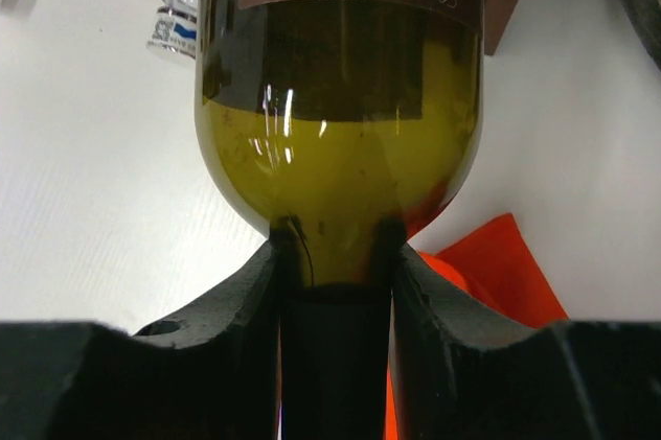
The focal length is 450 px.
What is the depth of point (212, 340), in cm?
6.0
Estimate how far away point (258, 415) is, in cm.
8.9
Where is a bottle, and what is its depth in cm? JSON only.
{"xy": [337, 95], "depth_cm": 9.0}
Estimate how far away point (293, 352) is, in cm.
10.7
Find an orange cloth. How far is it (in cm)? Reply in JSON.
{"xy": [487, 264], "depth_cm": 25.9}
